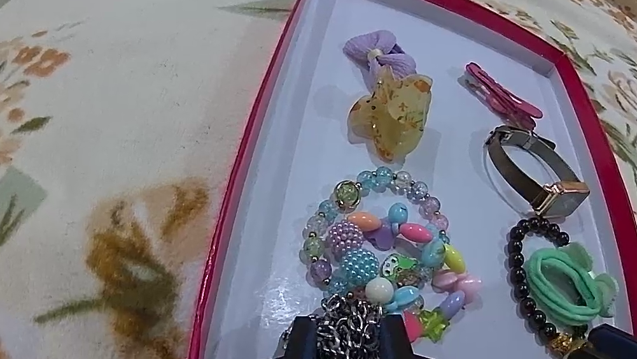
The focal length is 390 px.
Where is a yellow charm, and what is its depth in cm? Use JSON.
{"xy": [391, 115], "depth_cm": 16.9}
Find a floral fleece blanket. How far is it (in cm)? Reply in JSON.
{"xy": [23, 210], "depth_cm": 13.7}
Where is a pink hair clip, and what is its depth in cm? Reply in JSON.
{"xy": [518, 112], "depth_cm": 22.5}
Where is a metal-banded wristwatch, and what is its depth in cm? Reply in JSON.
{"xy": [557, 198], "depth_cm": 18.3}
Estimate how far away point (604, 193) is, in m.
0.214
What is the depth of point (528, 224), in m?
0.185
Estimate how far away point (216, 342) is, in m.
0.120
